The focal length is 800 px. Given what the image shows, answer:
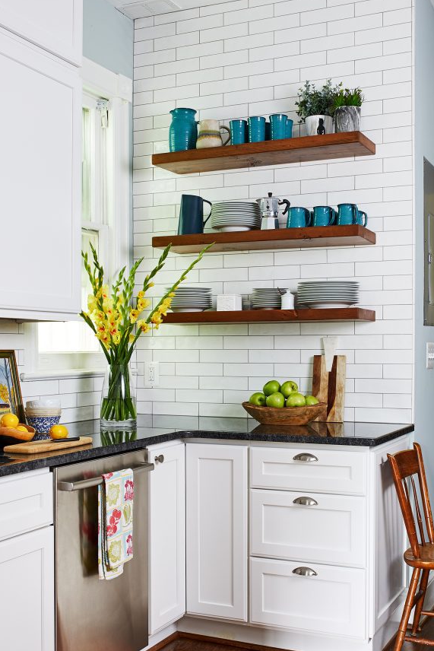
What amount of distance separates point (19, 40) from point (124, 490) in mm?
1630

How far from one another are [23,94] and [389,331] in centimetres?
185

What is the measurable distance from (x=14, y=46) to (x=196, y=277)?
1.58 meters

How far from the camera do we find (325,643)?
3.15 m

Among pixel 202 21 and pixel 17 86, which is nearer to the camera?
pixel 17 86

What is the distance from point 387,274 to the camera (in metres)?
3.66

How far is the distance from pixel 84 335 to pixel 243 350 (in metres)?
0.78

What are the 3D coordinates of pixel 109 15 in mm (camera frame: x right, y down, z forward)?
(-536, -1551, 4108)

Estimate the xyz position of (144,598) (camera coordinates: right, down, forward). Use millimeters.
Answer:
(-280, 1060, 3077)

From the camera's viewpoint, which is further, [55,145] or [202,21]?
[202,21]

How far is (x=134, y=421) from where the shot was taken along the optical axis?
3.41 m

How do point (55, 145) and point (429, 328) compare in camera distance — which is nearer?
point (55, 145)

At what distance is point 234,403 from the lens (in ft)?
13.1

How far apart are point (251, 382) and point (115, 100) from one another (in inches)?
62.8

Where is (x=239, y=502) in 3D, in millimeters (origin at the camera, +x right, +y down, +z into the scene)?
(91, 730, 3281)

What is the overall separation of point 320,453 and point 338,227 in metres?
1.01

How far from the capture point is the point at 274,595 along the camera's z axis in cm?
320

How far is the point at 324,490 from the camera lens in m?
3.10

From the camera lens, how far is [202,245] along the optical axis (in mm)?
3909

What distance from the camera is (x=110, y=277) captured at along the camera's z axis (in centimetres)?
407

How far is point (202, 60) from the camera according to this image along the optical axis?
415 cm
